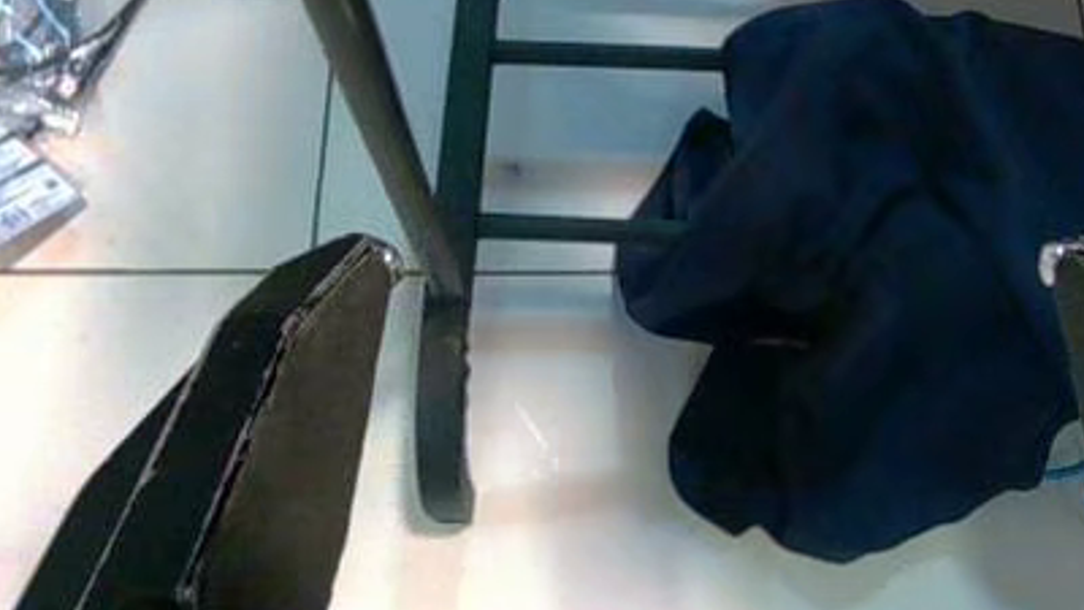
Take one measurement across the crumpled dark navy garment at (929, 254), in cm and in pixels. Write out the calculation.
True span ≈ 34.8 cm
Opposite edges: (850, 562), (991, 18)
Apparent span = √((991 - 850)² + (562 - 18)²) = 562 px
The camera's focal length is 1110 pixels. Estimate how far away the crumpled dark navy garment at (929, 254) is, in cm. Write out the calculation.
Distance from the camera = focal length · true span / apparent span = 1110 · 34.8 / 562 = 68.7 cm
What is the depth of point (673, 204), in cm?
76.2
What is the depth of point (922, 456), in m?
0.667
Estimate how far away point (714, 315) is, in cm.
70.4
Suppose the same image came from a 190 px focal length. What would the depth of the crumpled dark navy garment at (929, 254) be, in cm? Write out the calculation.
Distance from the camera = focal length · true span / apparent span = 190 · 34.8 / 562 = 11.8 cm
